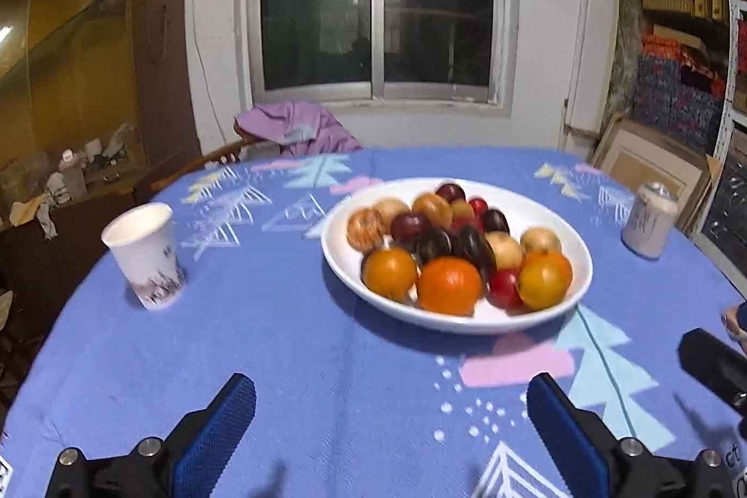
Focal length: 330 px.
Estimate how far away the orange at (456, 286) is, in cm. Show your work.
True size ≈ 4.7 cm
Opposite edges: (419, 280), (483, 291)
Apparent size = √((483 - 419)² + (291 - 280)²) = 65 px
Distance from the camera = focal length · true size / apparent size = 330 · 4.7 / 65 = 23.9 cm
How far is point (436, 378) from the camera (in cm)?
21.9
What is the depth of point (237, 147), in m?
1.002
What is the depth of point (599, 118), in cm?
124.4
